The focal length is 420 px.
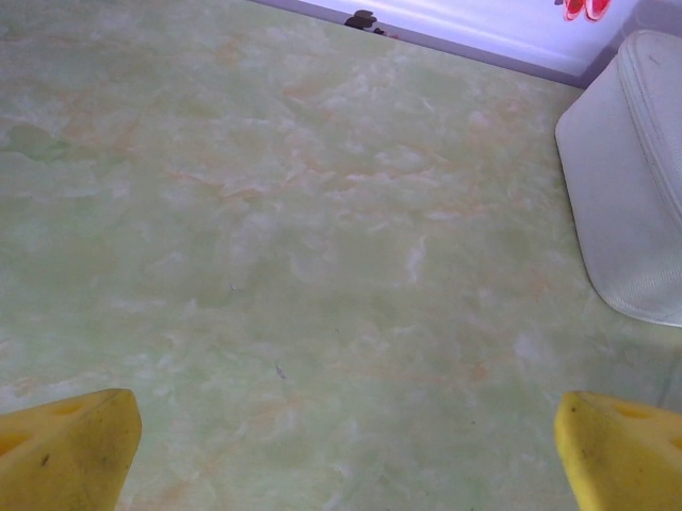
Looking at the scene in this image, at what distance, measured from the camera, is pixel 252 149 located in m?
0.32

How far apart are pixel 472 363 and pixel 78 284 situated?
0.837 feet

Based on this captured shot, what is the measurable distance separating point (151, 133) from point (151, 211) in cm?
6.9

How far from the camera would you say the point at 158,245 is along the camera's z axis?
0.891ft

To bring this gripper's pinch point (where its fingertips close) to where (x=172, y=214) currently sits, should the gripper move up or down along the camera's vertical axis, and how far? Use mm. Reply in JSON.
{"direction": "up", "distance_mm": 57}

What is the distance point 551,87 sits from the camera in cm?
44.5

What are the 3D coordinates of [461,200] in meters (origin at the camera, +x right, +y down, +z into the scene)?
(0.100, -0.045, 0.346)

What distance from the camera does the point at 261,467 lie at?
0.23m

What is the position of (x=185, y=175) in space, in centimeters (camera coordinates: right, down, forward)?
(-11.2, -5.8, 30.0)

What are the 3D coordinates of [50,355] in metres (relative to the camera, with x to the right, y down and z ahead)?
(-0.161, 0.055, 0.230)

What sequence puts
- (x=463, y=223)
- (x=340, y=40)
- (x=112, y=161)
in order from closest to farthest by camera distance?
(x=112, y=161), (x=463, y=223), (x=340, y=40)

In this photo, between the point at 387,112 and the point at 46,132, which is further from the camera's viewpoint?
the point at 387,112

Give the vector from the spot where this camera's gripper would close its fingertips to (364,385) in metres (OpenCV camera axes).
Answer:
(0.014, 0.051, 0.165)

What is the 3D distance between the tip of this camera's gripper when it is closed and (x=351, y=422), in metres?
0.17

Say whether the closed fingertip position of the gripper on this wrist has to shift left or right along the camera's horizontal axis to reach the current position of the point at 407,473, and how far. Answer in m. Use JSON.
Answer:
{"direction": "right", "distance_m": 0.038}

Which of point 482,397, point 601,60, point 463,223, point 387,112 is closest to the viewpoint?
point 482,397

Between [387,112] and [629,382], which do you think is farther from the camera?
[387,112]

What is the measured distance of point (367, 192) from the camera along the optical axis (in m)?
0.33

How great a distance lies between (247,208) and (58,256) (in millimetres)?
121

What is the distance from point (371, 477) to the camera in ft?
0.78

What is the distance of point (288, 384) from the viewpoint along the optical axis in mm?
250

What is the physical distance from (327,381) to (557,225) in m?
0.24

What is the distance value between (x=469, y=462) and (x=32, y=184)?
329mm

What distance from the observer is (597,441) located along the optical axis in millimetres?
81

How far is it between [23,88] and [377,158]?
0.27 m

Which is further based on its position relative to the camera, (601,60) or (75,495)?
(601,60)

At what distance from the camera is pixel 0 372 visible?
22.1 centimetres
